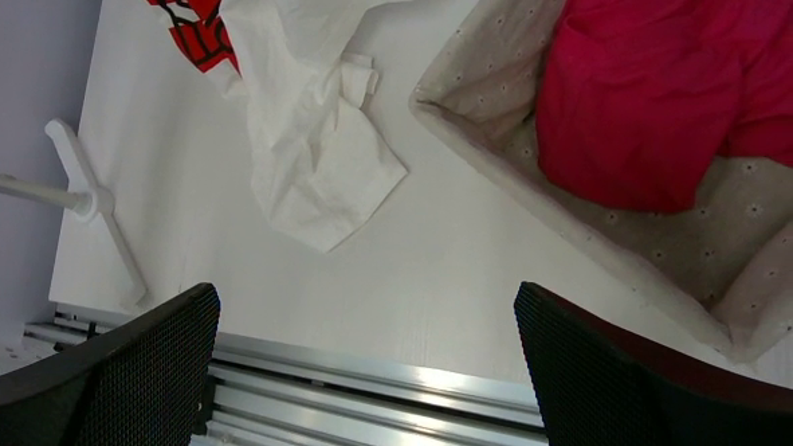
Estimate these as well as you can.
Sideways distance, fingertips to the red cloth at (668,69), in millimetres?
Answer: 220 millimetres right
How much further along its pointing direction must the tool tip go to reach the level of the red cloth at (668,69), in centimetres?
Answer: 24.9 centimetres
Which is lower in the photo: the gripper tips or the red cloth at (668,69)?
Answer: the gripper tips
